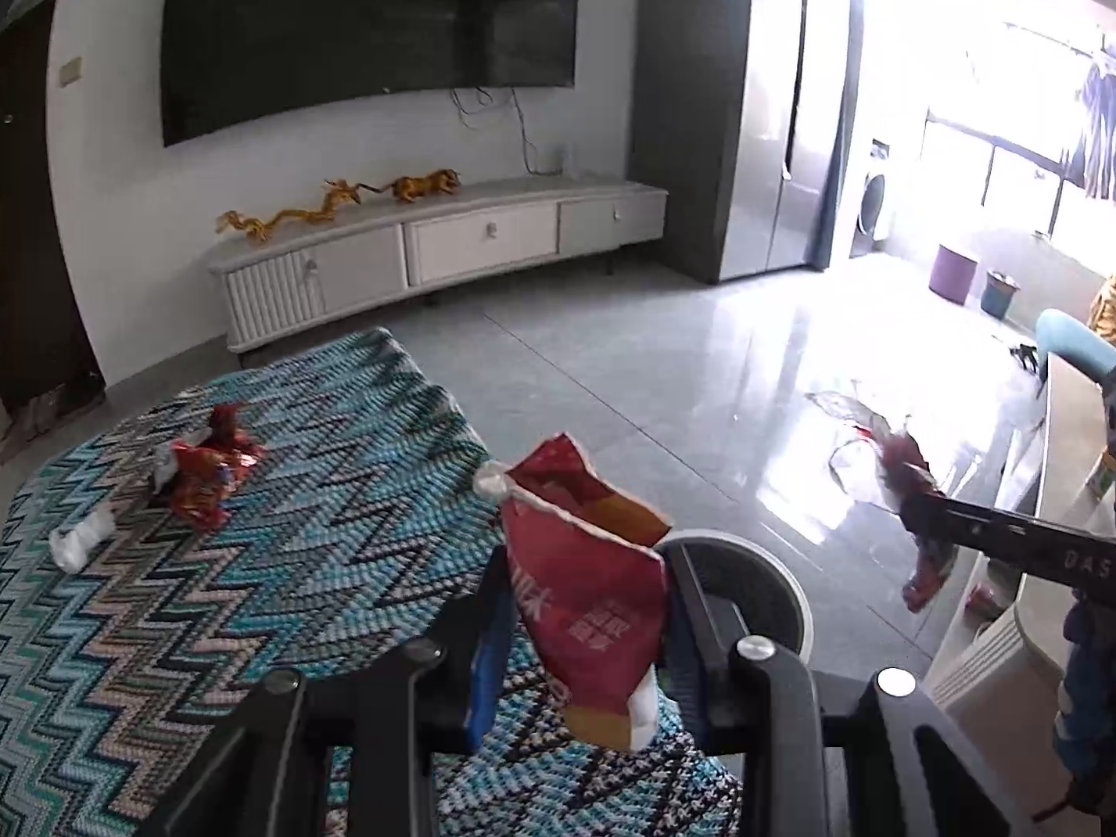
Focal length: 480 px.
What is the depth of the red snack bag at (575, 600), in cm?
10.2
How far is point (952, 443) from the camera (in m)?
1.23
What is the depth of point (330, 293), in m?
1.32
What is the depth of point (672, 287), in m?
1.98
